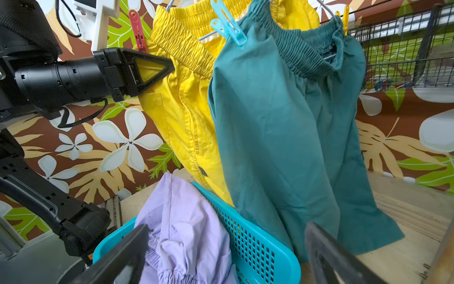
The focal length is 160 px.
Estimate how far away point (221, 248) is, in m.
0.31
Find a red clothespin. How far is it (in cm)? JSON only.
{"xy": [134, 18], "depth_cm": 24.8}
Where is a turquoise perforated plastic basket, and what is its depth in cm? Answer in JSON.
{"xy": [267, 263], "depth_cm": 27.9}
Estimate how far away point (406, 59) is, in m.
0.40
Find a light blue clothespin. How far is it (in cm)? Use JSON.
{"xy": [224, 25], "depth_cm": 18.4}
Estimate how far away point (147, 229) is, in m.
0.10
